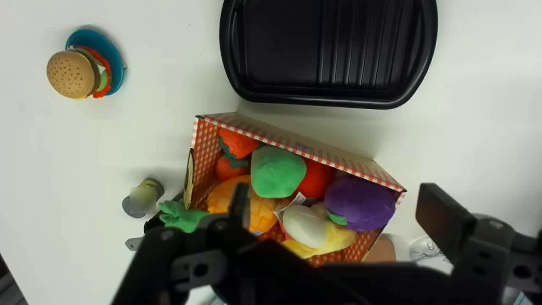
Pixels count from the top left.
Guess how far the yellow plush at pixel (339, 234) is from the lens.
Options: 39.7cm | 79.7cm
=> 39.7cm
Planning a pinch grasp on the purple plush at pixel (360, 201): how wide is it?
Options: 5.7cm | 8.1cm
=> 8.1cm
